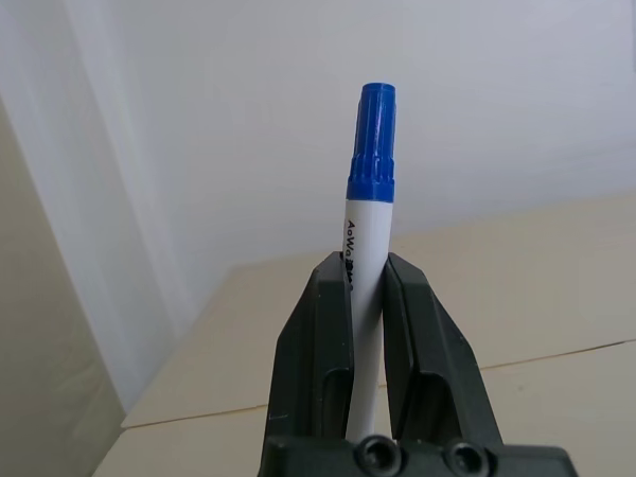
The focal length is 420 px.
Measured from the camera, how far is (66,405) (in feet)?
2.78

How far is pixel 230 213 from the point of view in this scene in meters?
0.96

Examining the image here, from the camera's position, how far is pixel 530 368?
422 millimetres

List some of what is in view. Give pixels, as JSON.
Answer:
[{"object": "blue cap", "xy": [374, 148]}]

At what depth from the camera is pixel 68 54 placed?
86.4 centimetres

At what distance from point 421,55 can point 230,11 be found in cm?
39.3

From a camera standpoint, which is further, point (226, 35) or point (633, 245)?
point (226, 35)

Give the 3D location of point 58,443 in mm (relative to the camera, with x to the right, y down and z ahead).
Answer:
(-518, 410, 829)

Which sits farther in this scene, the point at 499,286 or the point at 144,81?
the point at 144,81

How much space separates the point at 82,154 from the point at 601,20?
1076 mm

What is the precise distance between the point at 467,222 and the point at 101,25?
0.88 m

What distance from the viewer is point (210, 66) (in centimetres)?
87.6

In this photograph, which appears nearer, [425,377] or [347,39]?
[425,377]

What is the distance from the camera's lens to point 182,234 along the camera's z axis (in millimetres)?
984

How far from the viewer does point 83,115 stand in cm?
88.9

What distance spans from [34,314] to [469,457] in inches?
37.24

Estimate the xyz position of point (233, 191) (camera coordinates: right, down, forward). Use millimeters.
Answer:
(-189, -106, 945)

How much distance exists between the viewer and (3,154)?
30.68 inches
